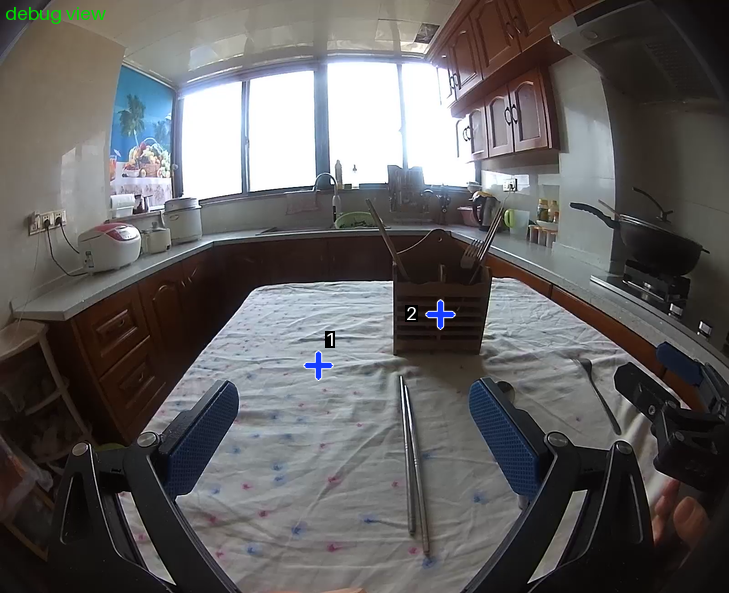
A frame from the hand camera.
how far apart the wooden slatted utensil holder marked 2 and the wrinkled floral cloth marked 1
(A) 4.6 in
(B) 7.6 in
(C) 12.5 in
B
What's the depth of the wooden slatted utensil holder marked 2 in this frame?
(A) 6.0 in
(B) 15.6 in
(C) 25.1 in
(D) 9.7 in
B
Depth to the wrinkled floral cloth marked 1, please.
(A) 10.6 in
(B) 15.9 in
B
